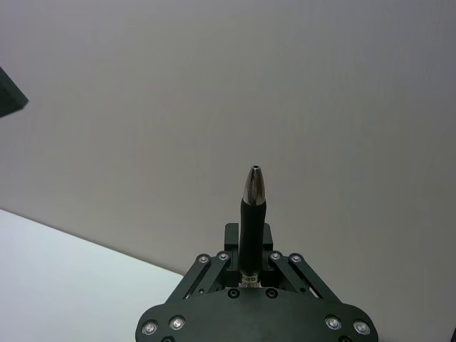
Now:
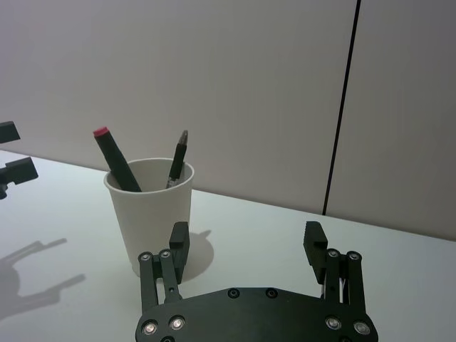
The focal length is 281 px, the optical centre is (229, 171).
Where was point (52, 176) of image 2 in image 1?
[69, 265]
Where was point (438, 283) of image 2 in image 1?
out of view
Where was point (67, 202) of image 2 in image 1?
[88, 321]
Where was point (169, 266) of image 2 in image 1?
on the gripper
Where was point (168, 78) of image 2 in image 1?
[231, 165]
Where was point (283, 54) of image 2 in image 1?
[406, 156]
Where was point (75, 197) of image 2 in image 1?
[98, 311]
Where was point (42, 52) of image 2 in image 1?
[71, 115]
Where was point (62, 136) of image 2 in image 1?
[85, 210]
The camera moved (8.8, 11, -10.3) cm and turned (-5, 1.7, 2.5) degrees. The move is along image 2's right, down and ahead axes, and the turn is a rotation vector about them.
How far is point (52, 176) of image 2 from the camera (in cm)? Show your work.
In image 1: (69, 265)
Lens distortion: small
Without the rotation = (69, 265) rotated by (5, -1.7, -2.5) degrees = (66, 247)
Shift in y = 247 - 176 = 71 px
Pixels from centre = 247 - 171 = 76 px
Depth = (focal length * move down - pixels from centre * move ahead) / shift = (281 * 11 - 76 * (-10.3)) / 71 = (3091 - (-782.8)) / 71 = 3873.8 / 71 = 54.6 cm
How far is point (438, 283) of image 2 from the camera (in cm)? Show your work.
In image 1: out of view, so can't triangulate
Depth by eye: about 30.0 cm
